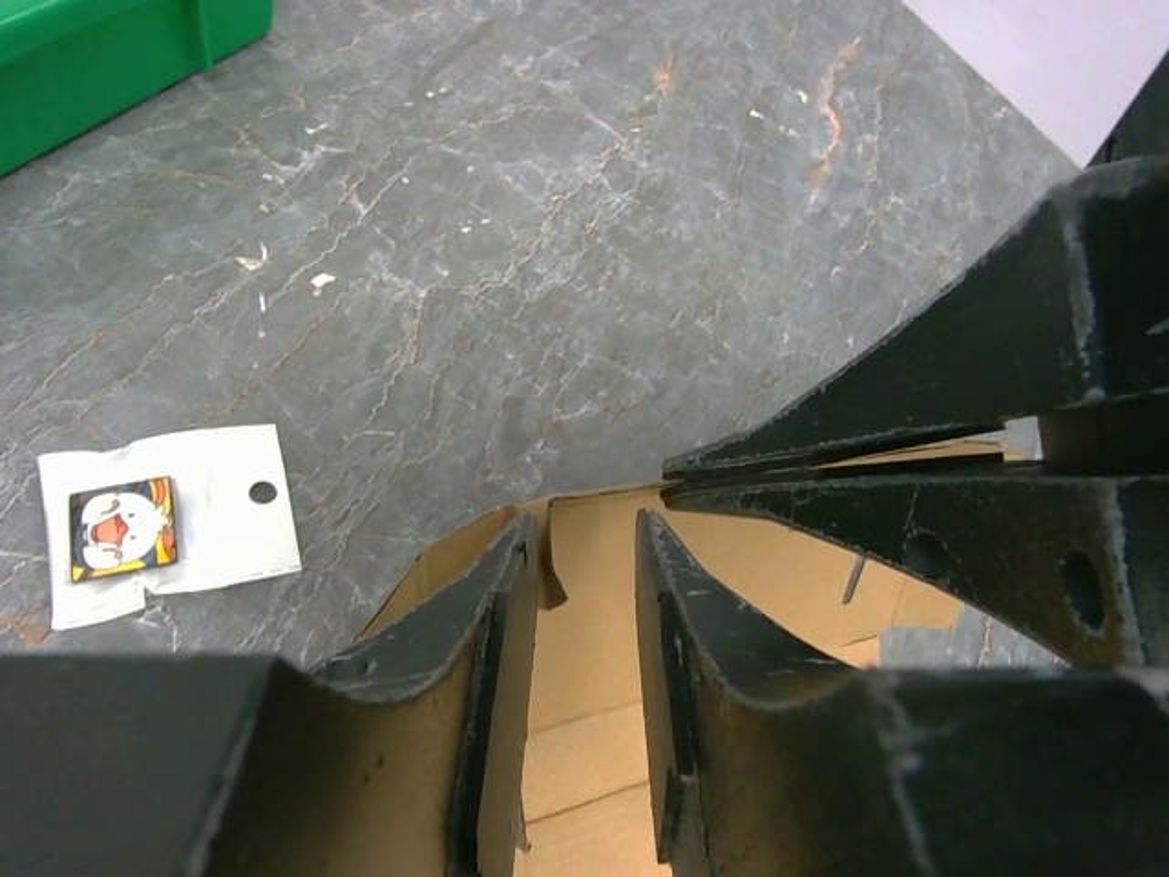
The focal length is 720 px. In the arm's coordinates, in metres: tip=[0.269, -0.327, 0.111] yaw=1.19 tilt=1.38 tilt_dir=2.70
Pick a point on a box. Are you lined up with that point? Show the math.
Box: at (79, 59)
Where the gripper would land, going straight down: (493, 642)
Offset right in the picture: about -0.155 m
Offset up in the picture: about 0.165 m
Picture right, in the arm's axes = (cos(yaw), sin(yaw)) = (cos(1.19), sin(1.19)) = (0.372, 0.928)
Picture up, in the arm's axes = (-sin(yaw), cos(yaw)) = (-0.928, 0.372)
Move = offset right * picture right + offset up * picture up = -0.155 * (0.372, 0.928) + 0.165 * (-0.928, 0.372) = (-0.211, -0.082) m
Target = tip + move = (0.269, -0.327) + (-0.211, -0.082) = (0.058, -0.409) m
Length of the move = sqrt((-0.211)^2 + (-0.082)^2) = 0.226 m
Lined up (within 0.02 m)? 0.226 >= 0.02, so no
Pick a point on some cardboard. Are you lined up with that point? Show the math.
Cardboard: at (587, 777)
Where the gripper would land, going straight down: (493, 642)
Offset right in the picture: about 0.031 m
Offset up in the picture: about -0.039 m
Picture right, in the arm's axes = (cos(yaw), sin(yaw)) = (cos(1.19), sin(1.19)) = (0.372, 0.928)
Picture up, in the arm's axes = (-sin(yaw), cos(yaw)) = (-0.928, 0.372)
Move = offset right * picture right + offset up * picture up = 0.031 * (0.372, 0.928) + (-0.039) * (-0.928, 0.372) = (0.048, 0.014) m
Target = tip + move = (0.269, -0.327) + (0.048, 0.014) = (0.317, -0.313) m
Length of the move = sqrt(0.048^2 + 0.014^2) = 0.050 m
Lined up (within 0.02 m)? 0.050 >= 0.02, so no
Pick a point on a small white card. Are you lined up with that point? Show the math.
Small white card: at (232, 510)
Where the gripper would land, going straight down: (493, 642)
Offset right in the picture: about -0.083 m
Offset up in the picture: about 0.030 m
Picture right, in the arm's axes = (cos(yaw), sin(yaw)) = (cos(1.19), sin(1.19)) = (0.372, 0.928)
Picture up, in the arm's axes = (-sin(yaw), cos(yaw)) = (-0.928, 0.372)
Move = offset right * picture right + offset up * picture up = -0.083 * (0.372, 0.928) + 0.030 * (-0.928, 0.372) = (-0.059, -0.066) m
Target = tip + move = (0.269, -0.327) + (-0.059, -0.066) = (0.210, -0.393) m
Length of the move = sqrt((-0.059)^2 + (-0.066)^2) = 0.089 m
Lined up (within 0.02 m)? 0.089 >= 0.02, so no
